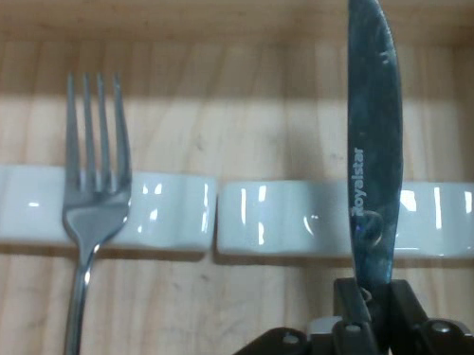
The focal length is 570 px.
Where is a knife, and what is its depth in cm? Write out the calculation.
Pixel: (374, 82)
Endpoints: (348, 142), (401, 142)
Size in the image = 401 - 348 = 53 px
Physical size ≈ 1.6 cm
Distance from the camera = focal length · physical size / size in the image = 570 · 1.6 / 53 = 17.2 cm
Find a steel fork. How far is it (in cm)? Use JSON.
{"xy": [97, 194], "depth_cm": 22.7}
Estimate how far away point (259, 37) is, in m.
0.258
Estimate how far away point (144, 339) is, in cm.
22.3
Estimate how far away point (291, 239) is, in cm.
22.6
